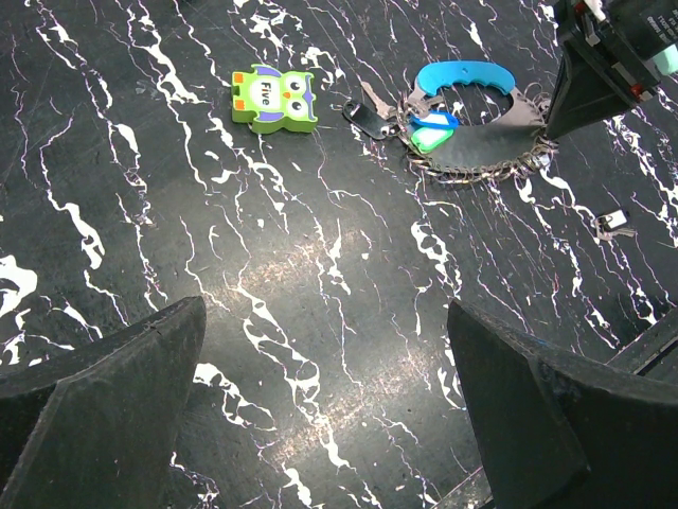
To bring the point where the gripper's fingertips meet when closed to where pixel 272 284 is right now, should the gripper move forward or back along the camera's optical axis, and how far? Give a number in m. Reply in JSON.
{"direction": "forward", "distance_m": 0.175}

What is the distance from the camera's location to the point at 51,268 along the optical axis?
0.285 metres

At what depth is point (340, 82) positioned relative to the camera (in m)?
0.386

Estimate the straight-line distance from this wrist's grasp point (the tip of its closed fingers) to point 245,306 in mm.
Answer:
178

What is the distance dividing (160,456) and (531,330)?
1.155 feet

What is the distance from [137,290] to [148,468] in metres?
0.217

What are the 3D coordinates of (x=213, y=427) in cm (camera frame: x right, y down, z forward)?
(-8.2, 11.9, 28.9)

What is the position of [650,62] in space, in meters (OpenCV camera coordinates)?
(0.255, -0.156, 0.327)

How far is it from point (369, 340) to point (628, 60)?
303mm

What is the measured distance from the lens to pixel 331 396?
1.035 feet

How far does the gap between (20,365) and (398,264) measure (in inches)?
11.14

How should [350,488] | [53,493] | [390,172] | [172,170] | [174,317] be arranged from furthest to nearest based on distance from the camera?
[390,172] > [172,170] > [350,488] > [174,317] > [53,493]

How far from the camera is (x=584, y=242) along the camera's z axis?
42.0cm

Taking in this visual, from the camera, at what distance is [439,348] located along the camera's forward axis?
13.74 inches

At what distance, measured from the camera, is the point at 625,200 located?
44.9 cm

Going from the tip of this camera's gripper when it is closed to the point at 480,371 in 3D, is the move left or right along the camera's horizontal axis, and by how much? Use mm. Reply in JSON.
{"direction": "right", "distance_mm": 44}

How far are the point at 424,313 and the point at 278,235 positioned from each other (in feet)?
0.456

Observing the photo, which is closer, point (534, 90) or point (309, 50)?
point (309, 50)

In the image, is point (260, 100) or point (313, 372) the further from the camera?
point (260, 100)

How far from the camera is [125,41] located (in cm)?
33.9

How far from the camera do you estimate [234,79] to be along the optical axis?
33.8 centimetres

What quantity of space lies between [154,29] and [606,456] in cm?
41.2

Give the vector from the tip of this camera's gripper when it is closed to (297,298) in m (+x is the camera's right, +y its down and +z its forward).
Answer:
(-0.025, 0.014, 0.177)

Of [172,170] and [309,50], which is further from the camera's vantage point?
[309,50]

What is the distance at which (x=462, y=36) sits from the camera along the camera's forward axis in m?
0.443

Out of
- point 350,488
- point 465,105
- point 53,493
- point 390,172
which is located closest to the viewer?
point 53,493

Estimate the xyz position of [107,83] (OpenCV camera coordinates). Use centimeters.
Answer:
(-17.8, -13.9, 32.7)
